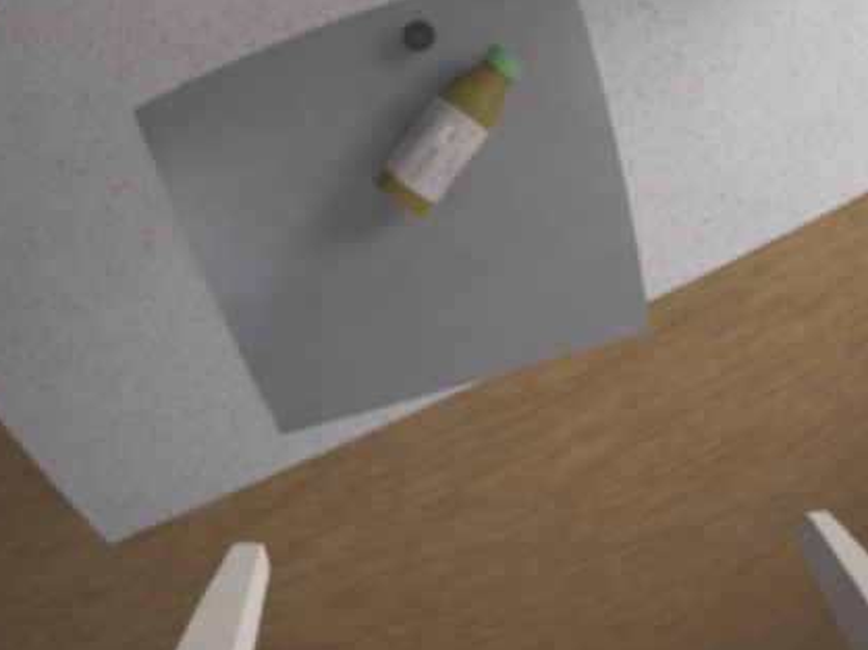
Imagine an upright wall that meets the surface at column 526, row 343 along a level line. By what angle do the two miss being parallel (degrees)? 90
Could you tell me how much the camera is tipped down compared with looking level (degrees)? 66
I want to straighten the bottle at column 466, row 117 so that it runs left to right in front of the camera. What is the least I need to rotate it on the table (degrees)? 53
